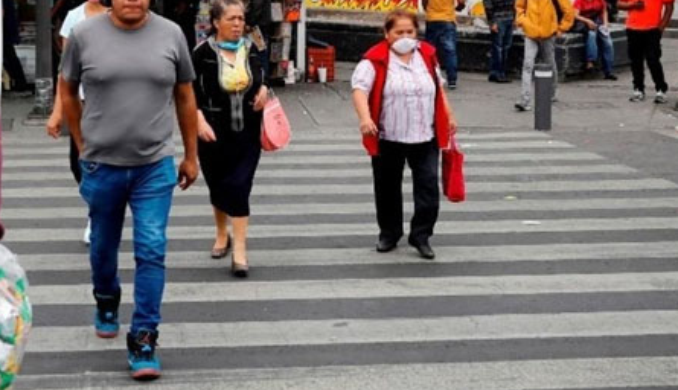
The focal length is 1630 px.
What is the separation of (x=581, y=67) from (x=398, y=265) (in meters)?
13.7

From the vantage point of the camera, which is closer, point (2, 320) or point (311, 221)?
point (2, 320)

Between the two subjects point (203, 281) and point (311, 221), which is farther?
point (311, 221)

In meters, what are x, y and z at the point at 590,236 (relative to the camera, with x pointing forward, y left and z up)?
(11.06, -1.68, -0.28)

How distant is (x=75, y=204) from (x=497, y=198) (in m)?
3.25

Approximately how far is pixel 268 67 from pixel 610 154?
263 inches

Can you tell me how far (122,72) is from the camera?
726 centimetres

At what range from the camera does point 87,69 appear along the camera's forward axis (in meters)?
7.32

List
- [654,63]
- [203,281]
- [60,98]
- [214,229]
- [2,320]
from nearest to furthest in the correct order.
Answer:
[2,320]
[60,98]
[203,281]
[214,229]
[654,63]

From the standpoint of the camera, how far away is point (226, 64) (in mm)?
9458

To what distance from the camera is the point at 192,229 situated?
36.8 ft

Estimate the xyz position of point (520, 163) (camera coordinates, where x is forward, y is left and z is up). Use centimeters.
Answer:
(1475, -162, 28)

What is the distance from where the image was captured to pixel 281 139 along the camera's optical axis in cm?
969

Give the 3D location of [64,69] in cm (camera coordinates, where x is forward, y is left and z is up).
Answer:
(746, 126, 58)

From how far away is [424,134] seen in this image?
10.3m

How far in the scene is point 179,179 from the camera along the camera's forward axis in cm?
807

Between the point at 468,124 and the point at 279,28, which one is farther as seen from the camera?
the point at 279,28

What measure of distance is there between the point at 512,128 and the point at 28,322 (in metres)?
12.8

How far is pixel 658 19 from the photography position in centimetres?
1985

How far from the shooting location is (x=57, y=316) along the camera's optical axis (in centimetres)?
851

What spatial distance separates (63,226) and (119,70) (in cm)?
421

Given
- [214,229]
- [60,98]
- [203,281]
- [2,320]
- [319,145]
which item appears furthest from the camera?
[319,145]

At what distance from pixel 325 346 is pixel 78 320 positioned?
1.36 metres
